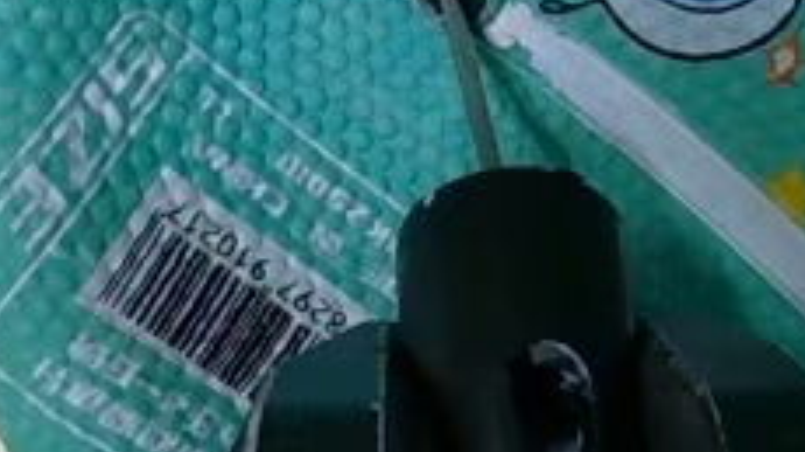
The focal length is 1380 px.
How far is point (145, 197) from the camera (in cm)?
12.0
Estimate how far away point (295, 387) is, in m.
0.086
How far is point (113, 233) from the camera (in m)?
0.120
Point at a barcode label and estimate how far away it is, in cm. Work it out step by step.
Position in the image: (190, 282)
Edges: (184, 358), (266, 241)
Span in the image = sqrt((266 - 184)^2 + (358 - 241)^2) = 143 px
Real span: about 1.3 cm
Depth = focal length * real span / span in the image = 1380 * 1.3 / 143 = 12.5 cm
